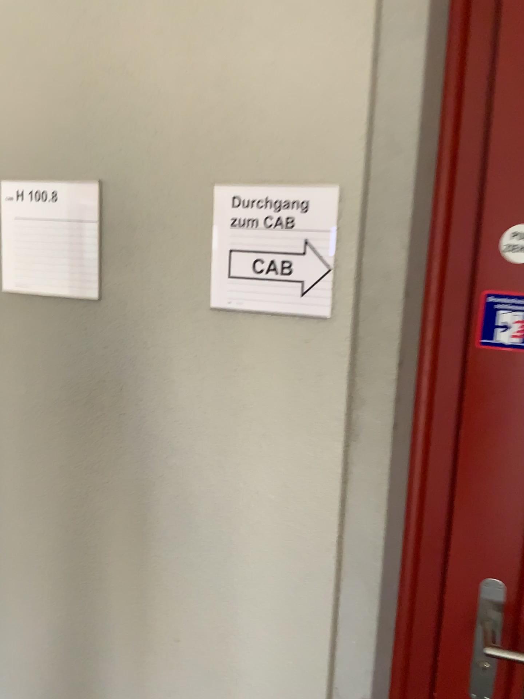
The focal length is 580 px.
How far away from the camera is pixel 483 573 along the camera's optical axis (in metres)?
0.98

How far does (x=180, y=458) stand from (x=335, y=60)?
0.72m

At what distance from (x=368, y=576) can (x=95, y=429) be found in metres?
0.56

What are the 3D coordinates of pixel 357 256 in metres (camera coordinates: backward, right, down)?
(-0.92, 0.15, -0.13)

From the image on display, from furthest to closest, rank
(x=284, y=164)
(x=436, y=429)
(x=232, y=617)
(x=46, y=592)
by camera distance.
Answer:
1. (x=46, y=592)
2. (x=232, y=617)
3. (x=436, y=429)
4. (x=284, y=164)

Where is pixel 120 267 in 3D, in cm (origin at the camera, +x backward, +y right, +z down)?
(-106, -25, -13)

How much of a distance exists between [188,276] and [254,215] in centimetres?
16

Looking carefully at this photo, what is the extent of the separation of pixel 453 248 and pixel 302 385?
0.33 meters

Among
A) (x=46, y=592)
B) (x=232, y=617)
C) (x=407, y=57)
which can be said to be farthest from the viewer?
(x=46, y=592)

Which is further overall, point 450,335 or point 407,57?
point 450,335

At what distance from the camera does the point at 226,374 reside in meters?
1.02

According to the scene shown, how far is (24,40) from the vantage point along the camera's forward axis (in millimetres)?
1062

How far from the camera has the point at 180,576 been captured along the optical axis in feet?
3.61

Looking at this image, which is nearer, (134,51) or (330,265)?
(330,265)

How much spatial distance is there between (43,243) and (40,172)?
131 mm

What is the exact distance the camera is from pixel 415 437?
1.00 meters

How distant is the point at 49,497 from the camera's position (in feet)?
3.83

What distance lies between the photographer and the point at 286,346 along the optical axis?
0.98 metres

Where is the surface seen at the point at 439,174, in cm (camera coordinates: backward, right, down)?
(-95, 29, -27)

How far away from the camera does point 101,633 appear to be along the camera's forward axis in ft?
3.85

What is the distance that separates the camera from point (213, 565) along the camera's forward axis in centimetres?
108

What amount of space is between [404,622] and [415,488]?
26 centimetres
